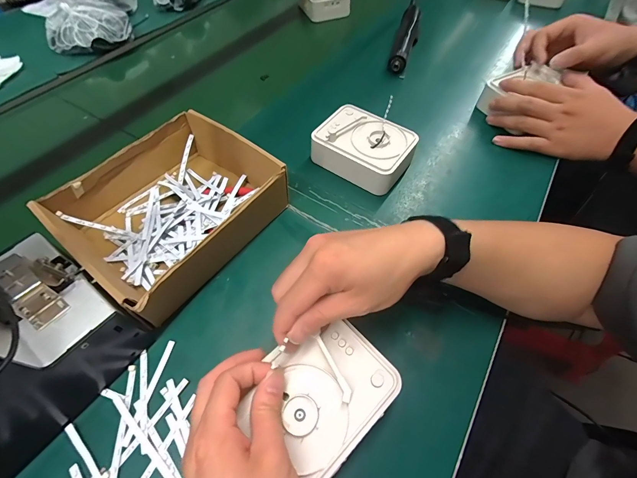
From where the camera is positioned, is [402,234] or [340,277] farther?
[402,234]

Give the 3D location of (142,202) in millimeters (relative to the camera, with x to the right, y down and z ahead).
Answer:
(-228, -48, 397)

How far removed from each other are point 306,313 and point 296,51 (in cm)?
95.4

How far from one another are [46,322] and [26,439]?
115mm

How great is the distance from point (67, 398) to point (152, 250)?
0.508 feet

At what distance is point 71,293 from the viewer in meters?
0.250

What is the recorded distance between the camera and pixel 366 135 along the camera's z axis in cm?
41.7

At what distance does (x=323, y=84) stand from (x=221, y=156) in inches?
29.00

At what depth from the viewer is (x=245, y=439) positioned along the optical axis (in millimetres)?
204

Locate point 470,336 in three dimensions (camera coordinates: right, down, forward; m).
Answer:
(0.162, 0.104, 0.327)

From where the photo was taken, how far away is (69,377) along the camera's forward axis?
0.285m

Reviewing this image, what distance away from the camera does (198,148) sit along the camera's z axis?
1.429ft

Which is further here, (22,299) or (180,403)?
(180,403)

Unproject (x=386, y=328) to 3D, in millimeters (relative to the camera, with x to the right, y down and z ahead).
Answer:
(70, 93, 318)

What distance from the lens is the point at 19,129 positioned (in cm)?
48.7

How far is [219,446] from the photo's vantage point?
188 mm

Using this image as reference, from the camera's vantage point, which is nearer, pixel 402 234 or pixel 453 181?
pixel 402 234

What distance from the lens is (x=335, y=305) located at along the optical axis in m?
0.238

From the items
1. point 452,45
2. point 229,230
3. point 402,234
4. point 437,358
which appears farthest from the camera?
point 452,45

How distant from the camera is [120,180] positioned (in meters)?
0.395

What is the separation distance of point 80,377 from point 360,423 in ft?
0.852

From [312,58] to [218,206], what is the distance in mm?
765

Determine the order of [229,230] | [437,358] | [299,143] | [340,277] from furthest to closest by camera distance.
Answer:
1. [299,143]
2. [229,230]
3. [437,358]
4. [340,277]
